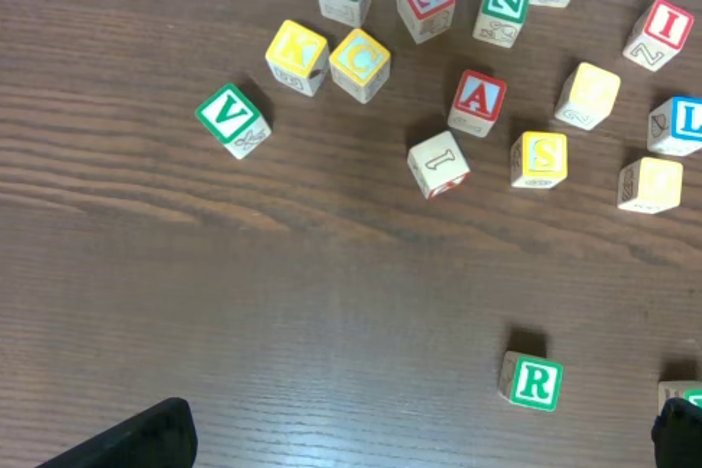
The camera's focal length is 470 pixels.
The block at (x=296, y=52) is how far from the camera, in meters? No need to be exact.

Approximately 0.30 meters.

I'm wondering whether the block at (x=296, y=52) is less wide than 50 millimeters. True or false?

True.

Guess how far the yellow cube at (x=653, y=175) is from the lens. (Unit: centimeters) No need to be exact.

Approximately 31 centimeters.

